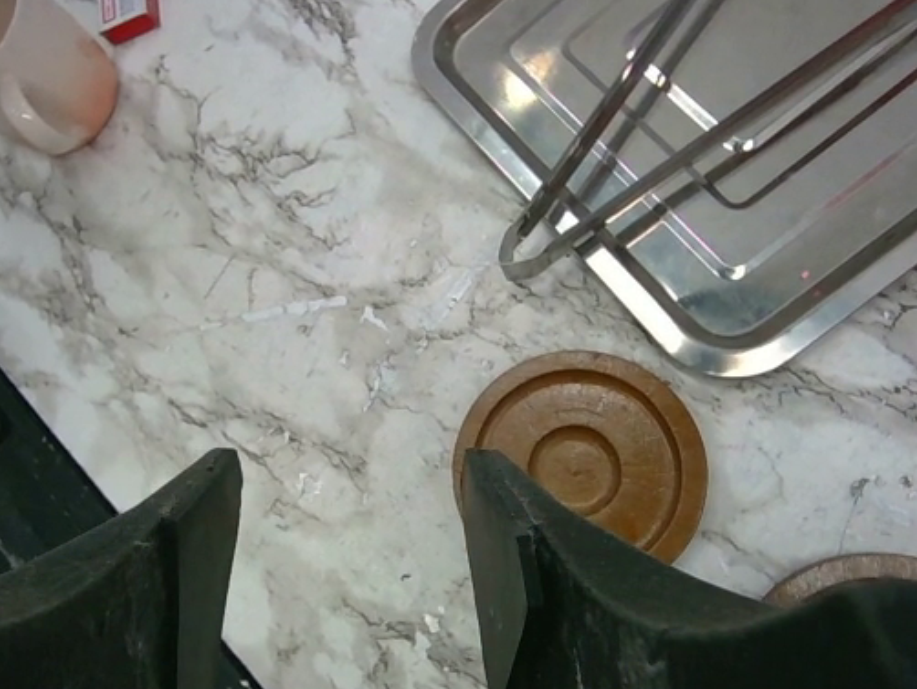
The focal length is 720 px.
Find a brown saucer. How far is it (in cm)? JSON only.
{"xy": [589, 423], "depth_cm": 32.2}
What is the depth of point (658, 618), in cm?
6.1
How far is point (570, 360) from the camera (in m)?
0.328
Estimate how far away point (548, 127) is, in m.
0.365
